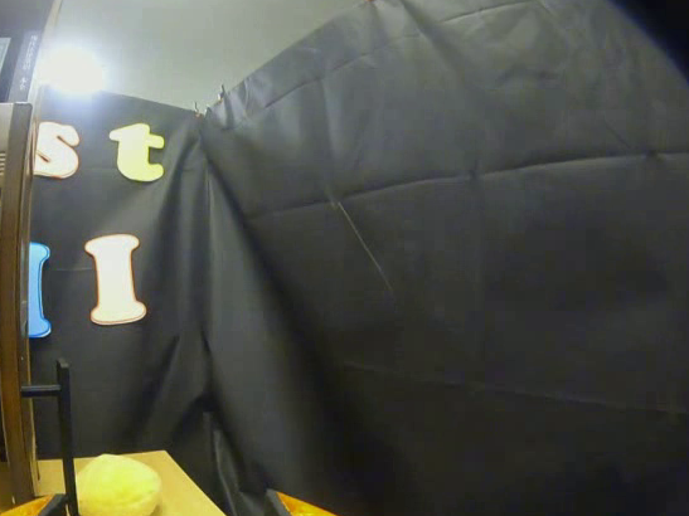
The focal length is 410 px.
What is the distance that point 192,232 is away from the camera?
1.33m

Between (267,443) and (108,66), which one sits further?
(108,66)

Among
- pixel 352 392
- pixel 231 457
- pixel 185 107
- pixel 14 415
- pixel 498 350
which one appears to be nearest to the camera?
pixel 14 415

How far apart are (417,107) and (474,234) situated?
0.30 meters

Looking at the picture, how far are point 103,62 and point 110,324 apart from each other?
1.31 metres

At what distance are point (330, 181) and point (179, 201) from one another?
0.71 meters

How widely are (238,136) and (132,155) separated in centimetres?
41.5

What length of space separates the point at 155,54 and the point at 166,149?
2.075ft

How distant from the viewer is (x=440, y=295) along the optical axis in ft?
2.28

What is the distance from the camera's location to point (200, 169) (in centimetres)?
141.7

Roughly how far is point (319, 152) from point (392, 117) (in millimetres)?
232

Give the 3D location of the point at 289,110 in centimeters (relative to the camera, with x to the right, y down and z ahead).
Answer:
(-11.3, -46.6, 107.2)

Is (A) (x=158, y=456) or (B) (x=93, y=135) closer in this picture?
(A) (x=158, y=456)

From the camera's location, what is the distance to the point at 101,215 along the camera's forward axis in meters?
1.17

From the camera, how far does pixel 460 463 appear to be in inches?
24.42

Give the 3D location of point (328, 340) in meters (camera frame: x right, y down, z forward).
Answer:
(-0.032, 0.202, 0.881)

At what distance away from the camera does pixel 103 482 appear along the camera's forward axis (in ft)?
1.67

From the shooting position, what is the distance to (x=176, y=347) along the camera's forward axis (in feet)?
4.08

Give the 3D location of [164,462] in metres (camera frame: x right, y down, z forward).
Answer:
(-0.405, 0.569, 0.800)

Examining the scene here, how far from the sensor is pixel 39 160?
1.05 m

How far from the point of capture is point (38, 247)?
39.18 inches

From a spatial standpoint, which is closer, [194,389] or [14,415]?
[14,415]

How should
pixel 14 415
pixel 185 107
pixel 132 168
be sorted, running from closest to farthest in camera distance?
pixel 14 415, pixel 132 168, pixel 185 107
